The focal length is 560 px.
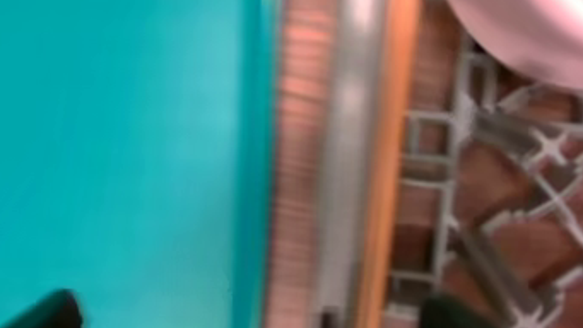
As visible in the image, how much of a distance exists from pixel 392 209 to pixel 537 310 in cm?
8.0

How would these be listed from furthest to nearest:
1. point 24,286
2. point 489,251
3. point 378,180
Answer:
point 24,286
point 489,251
point 378,180

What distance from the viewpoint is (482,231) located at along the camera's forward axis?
257mm

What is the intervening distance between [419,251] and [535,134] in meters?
0.072

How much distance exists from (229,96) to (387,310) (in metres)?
0.122

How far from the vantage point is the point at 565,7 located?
158mm

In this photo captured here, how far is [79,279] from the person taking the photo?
289 millimetres

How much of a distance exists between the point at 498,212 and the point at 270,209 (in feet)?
0.337

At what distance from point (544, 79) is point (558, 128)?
4.7 centimetres

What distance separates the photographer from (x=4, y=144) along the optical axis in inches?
11.06

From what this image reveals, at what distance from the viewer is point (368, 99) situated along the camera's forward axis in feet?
0.527

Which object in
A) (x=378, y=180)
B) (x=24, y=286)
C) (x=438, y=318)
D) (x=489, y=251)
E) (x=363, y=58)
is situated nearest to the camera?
(x=438, y=318)

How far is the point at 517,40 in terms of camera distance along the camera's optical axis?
0.182m

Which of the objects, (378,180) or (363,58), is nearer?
(363,58)

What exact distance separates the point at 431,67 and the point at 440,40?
0.041ft

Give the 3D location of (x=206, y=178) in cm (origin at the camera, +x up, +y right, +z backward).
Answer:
(-0.7, -4.2, -27.2)

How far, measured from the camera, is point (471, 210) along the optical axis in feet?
0.844

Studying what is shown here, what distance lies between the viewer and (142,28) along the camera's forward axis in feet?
0.858

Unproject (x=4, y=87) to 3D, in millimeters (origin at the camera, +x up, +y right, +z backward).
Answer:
(39, -149, -275)

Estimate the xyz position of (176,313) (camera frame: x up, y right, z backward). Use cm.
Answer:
(-7.6, -5.9, -28.6)

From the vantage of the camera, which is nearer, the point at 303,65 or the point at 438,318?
the point at 438,318

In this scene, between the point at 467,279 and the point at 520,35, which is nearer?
the point at 520,35

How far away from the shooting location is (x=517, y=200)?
25.4 centimetres
